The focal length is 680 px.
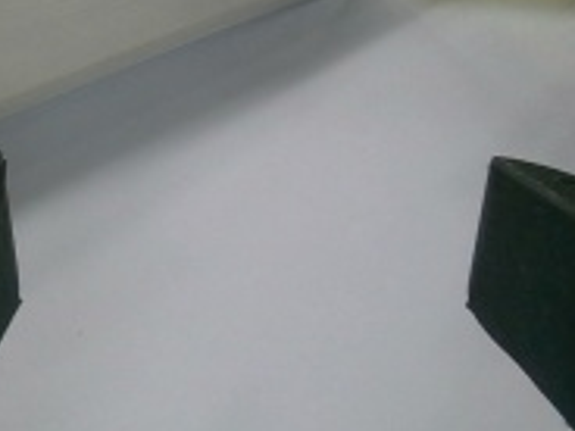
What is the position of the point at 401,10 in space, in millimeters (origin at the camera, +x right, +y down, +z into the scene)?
(67, -124, 422)

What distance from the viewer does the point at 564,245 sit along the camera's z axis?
0.094m

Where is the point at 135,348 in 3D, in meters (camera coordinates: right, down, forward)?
(-0.055, 0.048, 0.240)

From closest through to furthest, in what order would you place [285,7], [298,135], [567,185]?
[567,185]
[298,135]
[285,7]

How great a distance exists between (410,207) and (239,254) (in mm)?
96

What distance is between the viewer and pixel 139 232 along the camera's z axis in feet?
0.879

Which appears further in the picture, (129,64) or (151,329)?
(129,64)

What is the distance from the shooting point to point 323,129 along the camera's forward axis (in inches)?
13.37

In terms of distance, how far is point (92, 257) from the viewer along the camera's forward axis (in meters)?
0.253

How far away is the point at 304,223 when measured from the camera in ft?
0.991

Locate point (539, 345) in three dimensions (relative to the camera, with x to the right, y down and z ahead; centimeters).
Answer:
(3.4, 1.8, 9.9)

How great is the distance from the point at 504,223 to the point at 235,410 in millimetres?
162

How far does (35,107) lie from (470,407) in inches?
8.59

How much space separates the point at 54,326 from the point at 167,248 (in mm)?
56

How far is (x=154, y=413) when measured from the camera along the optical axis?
9.04 inches

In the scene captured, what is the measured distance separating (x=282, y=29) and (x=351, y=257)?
0.141 metres

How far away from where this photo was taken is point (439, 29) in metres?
0.425

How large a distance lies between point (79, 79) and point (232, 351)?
135 mm

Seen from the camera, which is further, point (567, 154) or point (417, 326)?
point (567, 154)

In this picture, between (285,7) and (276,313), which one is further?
(285,7)

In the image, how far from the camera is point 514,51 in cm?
44.2

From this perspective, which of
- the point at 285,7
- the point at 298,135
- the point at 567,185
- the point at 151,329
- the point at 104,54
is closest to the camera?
the point at 567,185

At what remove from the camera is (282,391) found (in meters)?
0.253
